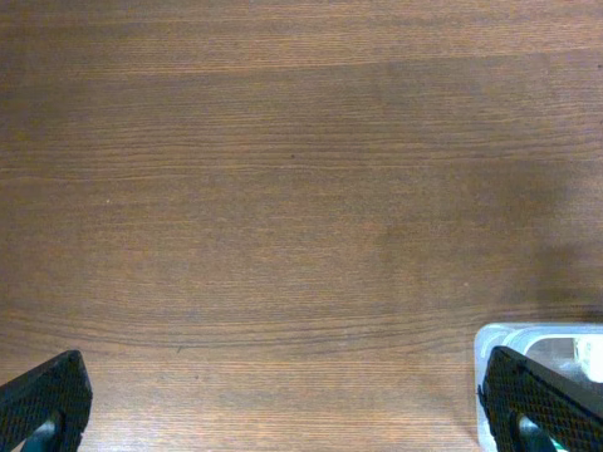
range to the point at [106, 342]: 383 mm
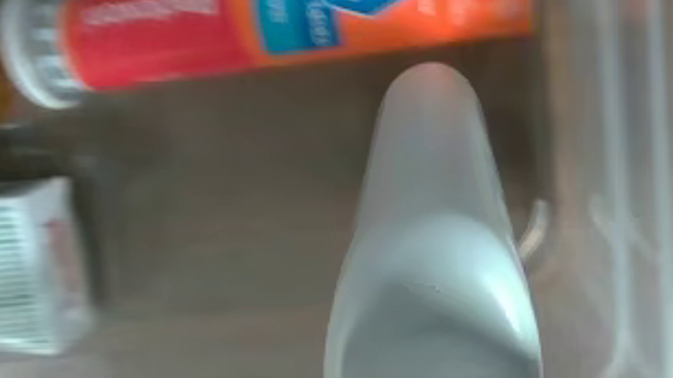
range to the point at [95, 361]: 254 mm
